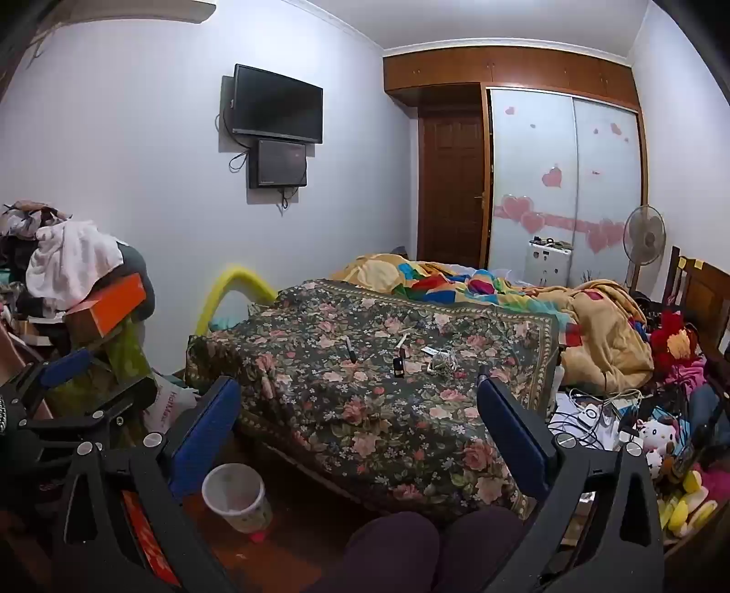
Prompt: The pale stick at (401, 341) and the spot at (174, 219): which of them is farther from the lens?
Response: The spot at (174, 219).

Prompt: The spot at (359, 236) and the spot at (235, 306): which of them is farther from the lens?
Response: The spot at (359, 236).

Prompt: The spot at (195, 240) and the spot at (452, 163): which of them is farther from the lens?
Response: The spot at (452, 163).

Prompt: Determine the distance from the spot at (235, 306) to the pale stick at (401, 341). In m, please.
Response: 1.07 m.

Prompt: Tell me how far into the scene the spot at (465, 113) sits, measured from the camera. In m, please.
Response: 2.40 m.

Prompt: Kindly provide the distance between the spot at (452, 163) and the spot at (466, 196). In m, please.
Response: 0.41 m.

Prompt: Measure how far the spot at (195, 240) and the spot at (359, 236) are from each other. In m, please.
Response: 1.46 m.

